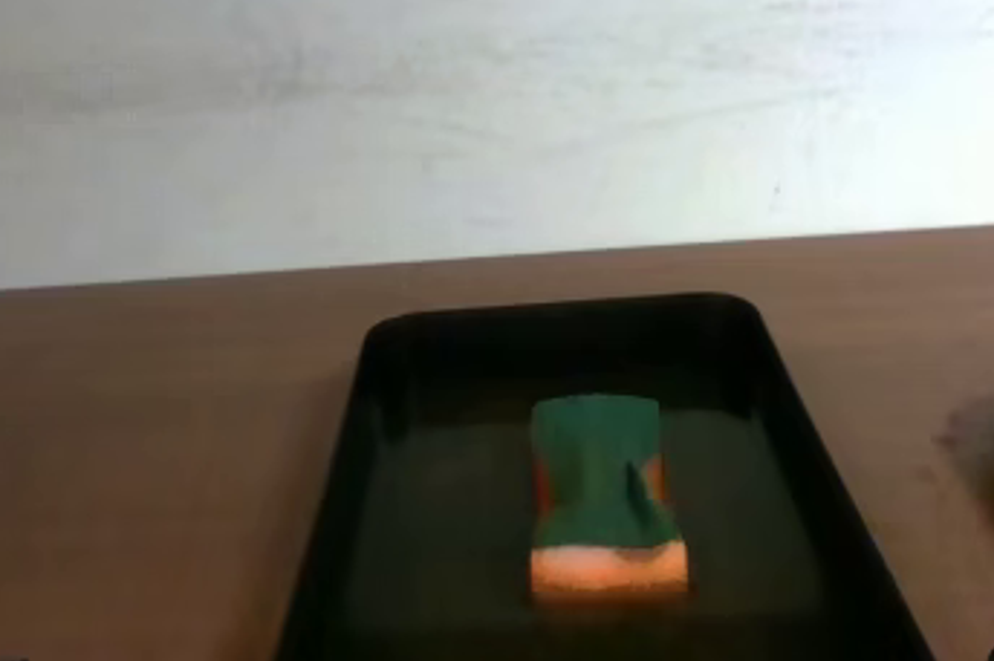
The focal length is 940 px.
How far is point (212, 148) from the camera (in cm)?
59.2
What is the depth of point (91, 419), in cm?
48.3
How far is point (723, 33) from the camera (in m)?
0.56
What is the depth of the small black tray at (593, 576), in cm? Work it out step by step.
Real size ≈ 19.0 cm
Opposite edges: (297, 590), (883, 564)
Size in pixels = √((883 − 297)² + (590 − 564)²) = 587 px
Depth = focal length × real size ÷ size in pixels = 940 × 19.0 ÷ 587 = 30.4 cm
